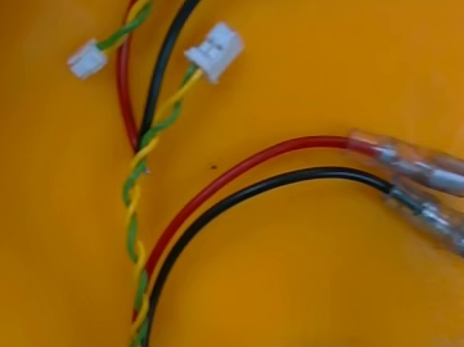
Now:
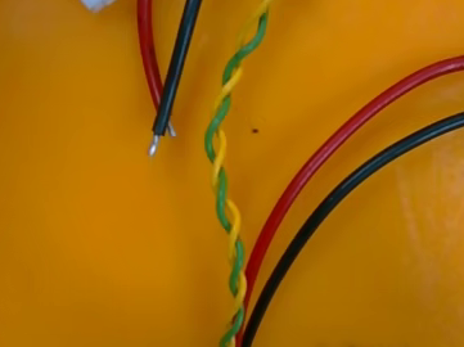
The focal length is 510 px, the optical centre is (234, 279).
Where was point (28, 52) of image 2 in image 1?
[32, 110]
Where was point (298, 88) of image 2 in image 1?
[248, 134]
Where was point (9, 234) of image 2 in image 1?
[20, 254]
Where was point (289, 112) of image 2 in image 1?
[242, 153]
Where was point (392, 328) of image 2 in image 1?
[336, 326]
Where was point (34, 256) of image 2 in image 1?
[40, 271]
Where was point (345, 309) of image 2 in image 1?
[296, 311]
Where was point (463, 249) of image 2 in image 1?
[390, 261]
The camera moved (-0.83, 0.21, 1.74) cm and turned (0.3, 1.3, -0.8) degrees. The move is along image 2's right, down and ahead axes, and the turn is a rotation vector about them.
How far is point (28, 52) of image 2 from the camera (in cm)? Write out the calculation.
Match in image 1: (32, 110)
Lens distortion: small
Corrected for the turn = (32, 110) rotated by (-0.3, -1.3, 0.8) degrees = (21, 109)
Parallax in y = 109 − 52 = 57 px
Pixels from centre = 109 − 279 = -170 px
Depth = (focal length × move down − pixels from centre × move ahead) ÷ parallax = (510 × 0.21 − (-170) × 1.74) ÷ 57 = (107.1 − (-295.8)) ÷ 57 = 402.9 ÷ 57 = 7.1 cm
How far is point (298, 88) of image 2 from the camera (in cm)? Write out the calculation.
Match in image 1: (248, 134)
Lens distortion: small
Corrected for the turn = (248, 134) rotated by (-0.3, -1.3, 0.8) degrees = (238, 137)
Parallax in x = 238 − 298 = -60 px
Pixels from centre = 238 − 234 = 4 px
Depth = (focal length × move right − pixels from centre × move ahead) ÷ parallax = (510 × (-0.83) − 4 × 1.74) ÷ (-60) = (-423.3 − 6.96) ÷ (-60) = -430.26 ÷ (-60) = 7.2 cm
